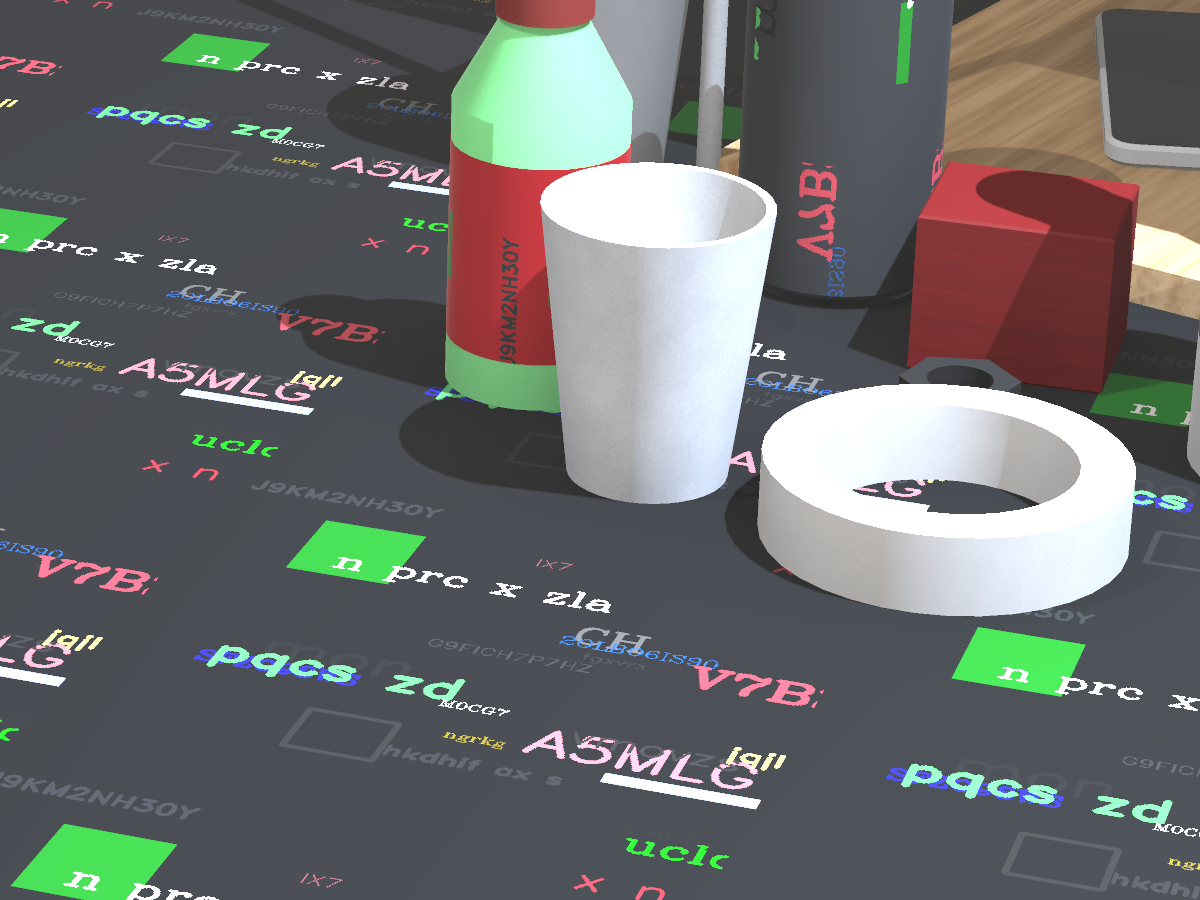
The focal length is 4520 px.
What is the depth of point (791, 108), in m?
1.437
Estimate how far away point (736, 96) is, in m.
1.644
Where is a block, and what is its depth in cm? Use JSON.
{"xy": [1024, 273], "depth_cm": 139.5}
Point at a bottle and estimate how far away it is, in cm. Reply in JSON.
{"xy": [501, 170], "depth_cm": 134.9}
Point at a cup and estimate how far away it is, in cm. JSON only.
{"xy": [653, 322], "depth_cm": 128.8}
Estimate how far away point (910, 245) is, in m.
1.460
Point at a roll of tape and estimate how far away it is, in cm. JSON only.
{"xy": [945, 546], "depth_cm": 125.0}
